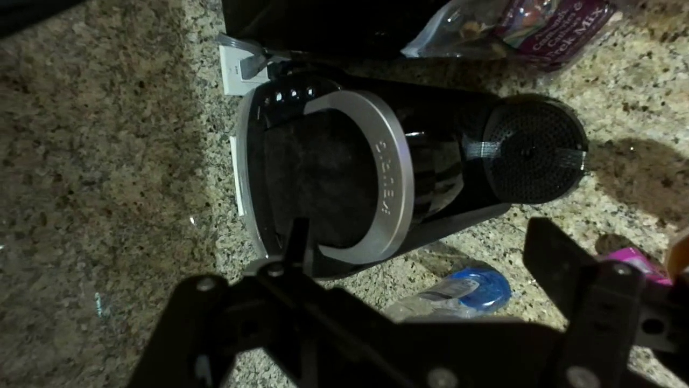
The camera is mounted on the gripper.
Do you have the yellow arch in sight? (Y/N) N.
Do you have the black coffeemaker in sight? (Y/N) Y.
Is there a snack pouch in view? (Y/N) Y.
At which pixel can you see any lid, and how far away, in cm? [317, 167], 31 cm
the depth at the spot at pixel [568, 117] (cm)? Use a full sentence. The camera sees the spot at pixel [568, 117] at a depth of 43 cm.
